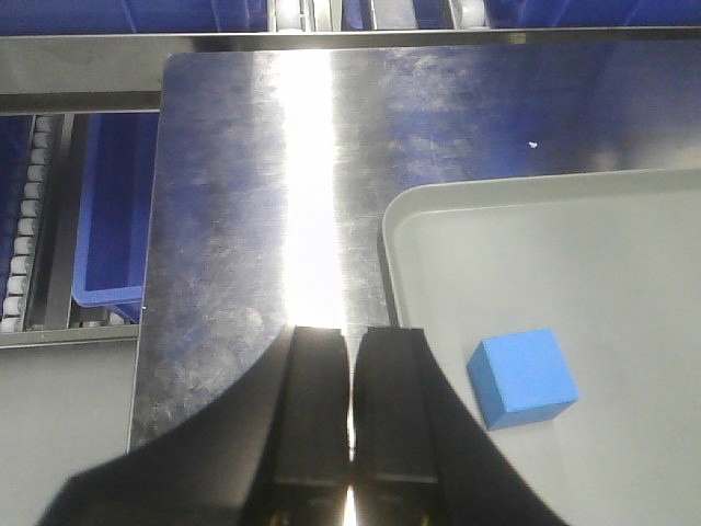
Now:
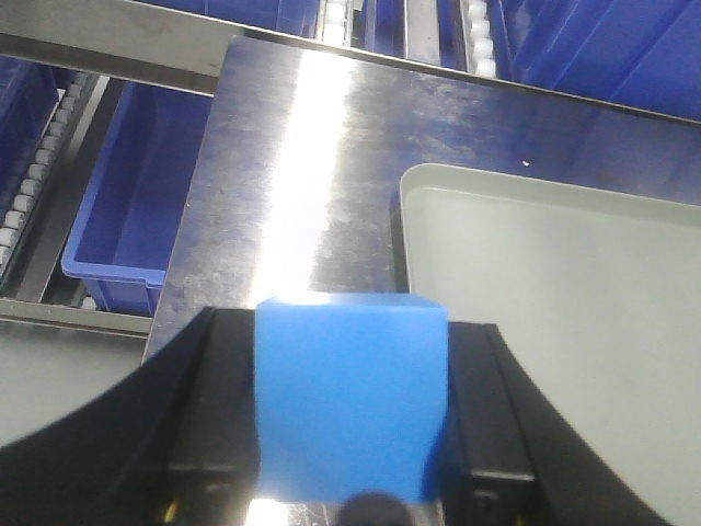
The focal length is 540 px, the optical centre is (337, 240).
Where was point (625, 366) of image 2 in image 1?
[680, 403]
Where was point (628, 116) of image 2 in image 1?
[651, 44]
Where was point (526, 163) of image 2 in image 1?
[533, 144]
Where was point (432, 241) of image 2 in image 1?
[431, 284]
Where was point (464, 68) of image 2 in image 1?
[448, 18]
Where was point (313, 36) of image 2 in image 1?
[265, 23]
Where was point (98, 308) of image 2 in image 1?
[125, 320]
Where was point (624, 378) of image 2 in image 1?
[680, 419]
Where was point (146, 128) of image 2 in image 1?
[129, 122]
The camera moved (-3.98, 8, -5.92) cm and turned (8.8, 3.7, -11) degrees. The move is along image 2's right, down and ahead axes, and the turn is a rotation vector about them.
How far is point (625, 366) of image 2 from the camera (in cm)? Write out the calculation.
Same point in image 1: (680, 403)
Lens distortion: small
With the camera's turn undone = (680, 403) rotated by (-8.8, -3.7, 11) degrees = (609, 553)
Shift in y = 553 - 366 = 187 px
Pixels from centre = 553 - 240 = 313 px
Depth = (focal length * move down - pixels from centre * move ahead) / shift = (540 * 8 - 313 * (-5.92)) / 187 = (4320 - (-1852.96)) / 187 = 6172.96 / 187 = 33.0 cm
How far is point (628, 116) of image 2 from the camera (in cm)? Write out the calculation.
Same point in image 1: (651, 44)
Lens distortion: small
With the camera's turn undone = (651, 44) rotated by (-8.8, -3.7, 11) degrees = (618, 193)
Shift in y = 193 - 116 = 77 px
Pixels from centre = 193 - 240 = -47 px
Depth = (focal length * move down - pixels from centre * move ahead) / shift = (540 * 8 - (-47) * (-5.92)) / 77 = (4320 - 278.24) / 77 = 4041.76 / 77 = 52.5 cm
